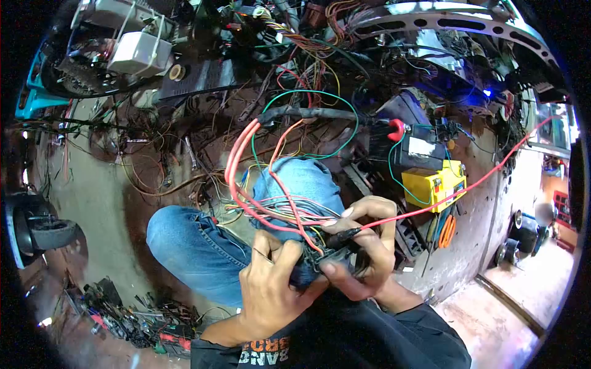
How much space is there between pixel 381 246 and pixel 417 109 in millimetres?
369

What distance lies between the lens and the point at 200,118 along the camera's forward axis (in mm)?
552

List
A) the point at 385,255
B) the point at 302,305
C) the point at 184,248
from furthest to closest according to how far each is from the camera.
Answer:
the point at 184,248, the point at 302,305, the point at 385,255

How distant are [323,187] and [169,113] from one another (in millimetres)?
625

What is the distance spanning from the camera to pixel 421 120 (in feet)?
1.15

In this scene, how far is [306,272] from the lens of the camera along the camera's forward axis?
0.21 m

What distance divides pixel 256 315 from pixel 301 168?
0.19 metres

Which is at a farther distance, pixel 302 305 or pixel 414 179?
pixel 414 179

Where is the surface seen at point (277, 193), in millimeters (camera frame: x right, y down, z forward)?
(-21, 9, 209)

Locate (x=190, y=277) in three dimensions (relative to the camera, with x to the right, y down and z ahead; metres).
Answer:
(-0.181, 0.158, 0.259)

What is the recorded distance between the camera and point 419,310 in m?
0.26

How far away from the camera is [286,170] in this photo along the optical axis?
0.22m

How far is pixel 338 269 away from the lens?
177 millimetres

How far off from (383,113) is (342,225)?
0.942 feet

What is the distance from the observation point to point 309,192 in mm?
213

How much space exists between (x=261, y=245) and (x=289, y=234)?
3.5cm

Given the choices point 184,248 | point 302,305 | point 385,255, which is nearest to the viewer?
point 385,255

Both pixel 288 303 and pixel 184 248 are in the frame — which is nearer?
pixel 288 303

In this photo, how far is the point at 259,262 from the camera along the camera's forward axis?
197mm

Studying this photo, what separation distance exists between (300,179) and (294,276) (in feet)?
0.39

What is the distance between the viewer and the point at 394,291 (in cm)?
25.3

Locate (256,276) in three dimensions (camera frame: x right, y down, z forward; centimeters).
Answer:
(-4.4, 10.2, 19.0)
